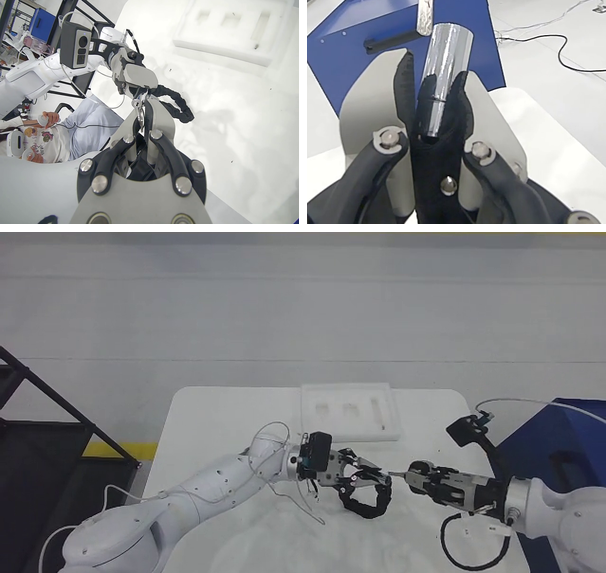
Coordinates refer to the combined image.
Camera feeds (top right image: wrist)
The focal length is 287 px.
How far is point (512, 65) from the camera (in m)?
2.01
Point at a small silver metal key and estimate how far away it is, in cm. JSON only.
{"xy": [424, 12], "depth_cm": 14.5}
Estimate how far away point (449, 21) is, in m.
0.60
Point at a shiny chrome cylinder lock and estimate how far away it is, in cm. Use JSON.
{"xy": [441, 58], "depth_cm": 12.5}
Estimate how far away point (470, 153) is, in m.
0.09
